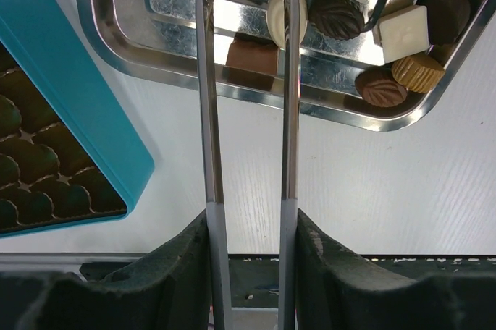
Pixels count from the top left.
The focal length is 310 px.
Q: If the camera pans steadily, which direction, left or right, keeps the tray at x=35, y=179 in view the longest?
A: left
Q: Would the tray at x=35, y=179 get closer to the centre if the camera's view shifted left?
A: yes
